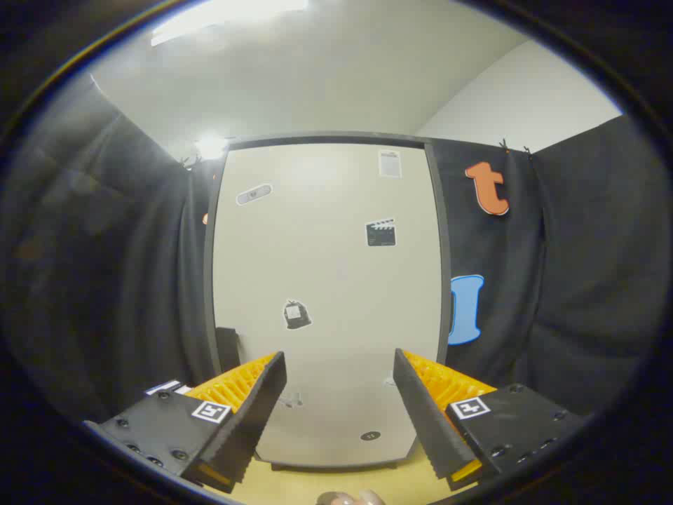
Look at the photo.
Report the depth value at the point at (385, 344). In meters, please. 0.260 meters
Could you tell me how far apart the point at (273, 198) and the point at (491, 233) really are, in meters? 0.729 meters
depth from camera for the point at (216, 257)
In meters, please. 0.271 meters
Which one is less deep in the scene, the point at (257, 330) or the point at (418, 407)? the point at (418, 407)
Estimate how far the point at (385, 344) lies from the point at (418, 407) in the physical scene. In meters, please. 0.186 meters
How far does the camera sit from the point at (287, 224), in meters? 0.279 meters
